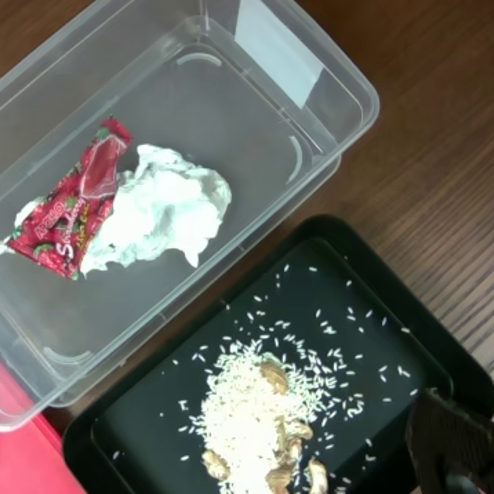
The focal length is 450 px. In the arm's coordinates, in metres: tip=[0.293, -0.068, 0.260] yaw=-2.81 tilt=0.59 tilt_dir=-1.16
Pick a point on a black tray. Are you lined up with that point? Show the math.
Black tray: pixel (124, 443)
Spot straight below the gripper: (213, 342)
Offset right in the image ≈ -0.070 m
Offset up in the image ≈ -0.078 m
Image right, in the arm's axes = (cos(yaw), sin(yaw)) = (cos(-2.81), sin(-2.81)) = (-0.946, -0.326)
Image up, in the arm's axes = (-sin(yaw), cos(yaw)) = (0.326, -0.946)
Move = offset right × image right + offset up × image up = -0.070 × (-0.946, -0.326) + (-0.078) × (0.326, -0.946) = (0.041, 0.097) m
New position = tip + move = (0.293, -0.068) + (0.041, 0.097) = (0.334, 0.029) m
Length of the move = √(0.041² + 0.097²) = 0.105 m
Lined up (within 0.02 m)? 0.105 ≥ 0.02, so no
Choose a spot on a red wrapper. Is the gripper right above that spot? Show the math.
Red wrapper: pixel (54, 233)
Spot straight below the gripper: (213, 342)
Offset right in the image ≈ -0.118 m
Offset up in the image ≈ 0.081 m
Image right, in the arm's axes = (cos(yaw), sin(yaw)) = (cos(-2.81), sin(-2.81)) = (-0.946, -0.326)
Image up, in the arm's axes = (-sin(yaw), cos(yaw)) = (0.326, -0.946)
Move = offset right × image right + offset up × image up = -0.118 × (-0.946, -0.326) + 0.081 × (0.326, -0.946) = (0.138, -0.038) m
New position = tip + move = (0.293, -0.068) + (0.138, -0.038) = (0.431, -0.106) m
Length of the move = √(0.138² + (-0.038)²) = 0.143 m
Lined up (within 0.02 m)? 0.143 ≥ 0.02, so no
